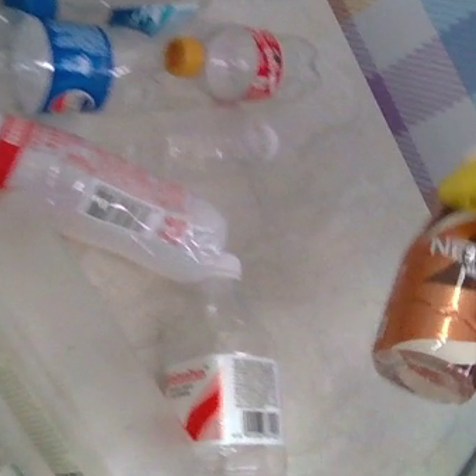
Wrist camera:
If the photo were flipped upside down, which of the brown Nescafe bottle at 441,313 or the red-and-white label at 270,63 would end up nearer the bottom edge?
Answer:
The red-and-white label.
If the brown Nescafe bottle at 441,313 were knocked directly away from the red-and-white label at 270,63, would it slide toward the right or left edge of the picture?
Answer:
Right.
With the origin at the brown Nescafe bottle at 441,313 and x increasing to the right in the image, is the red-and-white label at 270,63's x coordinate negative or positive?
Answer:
Negative.
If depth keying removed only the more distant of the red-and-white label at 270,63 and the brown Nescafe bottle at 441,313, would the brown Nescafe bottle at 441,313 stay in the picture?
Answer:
Yes.
